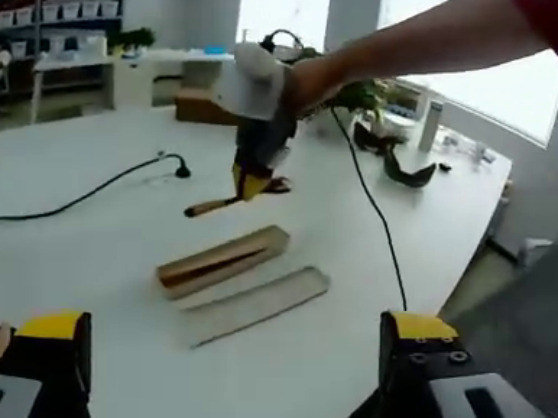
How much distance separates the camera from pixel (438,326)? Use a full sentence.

The distance from the camera to pixel (438,326) is 9.8 centimetres.

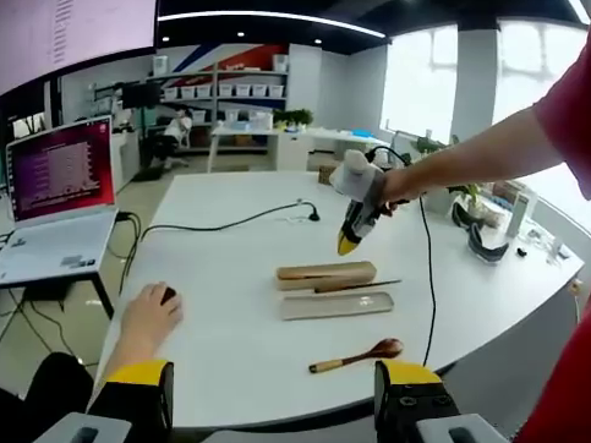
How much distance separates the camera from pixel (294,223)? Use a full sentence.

The distance from the camera to pixel (294,223) is 81.9 centimetres.

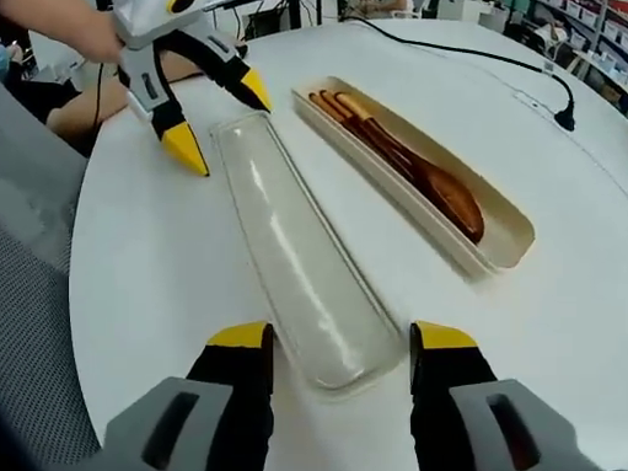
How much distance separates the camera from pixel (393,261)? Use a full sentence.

The distance from the camera to pixel (393,261) is 14.4 centimetres.

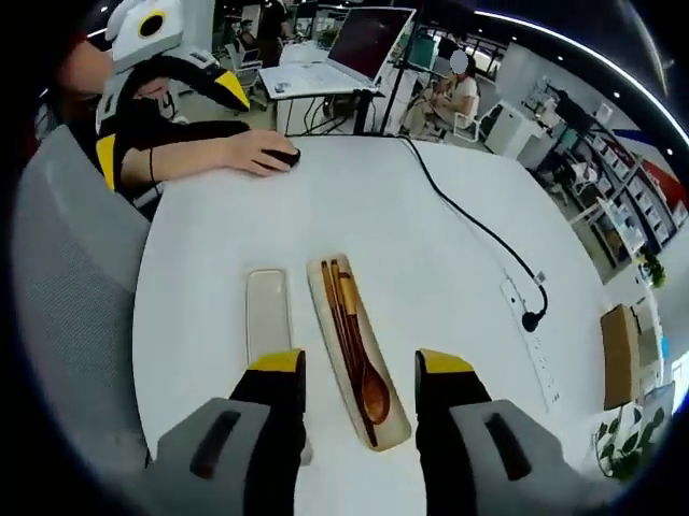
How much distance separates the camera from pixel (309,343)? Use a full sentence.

The distance from the camera to pixel (309,343) is 23.8 centimetres.

